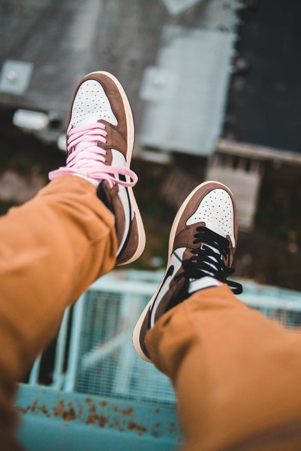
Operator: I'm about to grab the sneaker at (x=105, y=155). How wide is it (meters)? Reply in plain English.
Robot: The real-world width of the sneaker at (x=105, y=155) is close to 0.128 meters.
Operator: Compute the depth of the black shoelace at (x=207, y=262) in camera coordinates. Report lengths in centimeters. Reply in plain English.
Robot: The black shoelace at (x=207, y=262) lies at roughly 47.2 centimeters from the camera.
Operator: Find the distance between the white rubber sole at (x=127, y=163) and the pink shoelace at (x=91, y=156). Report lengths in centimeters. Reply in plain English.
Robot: Straight-line distance, the white rubber sole at (x=127, y=163) to the pink shoelace at (x=91, y=156): 7.1 centimeters.
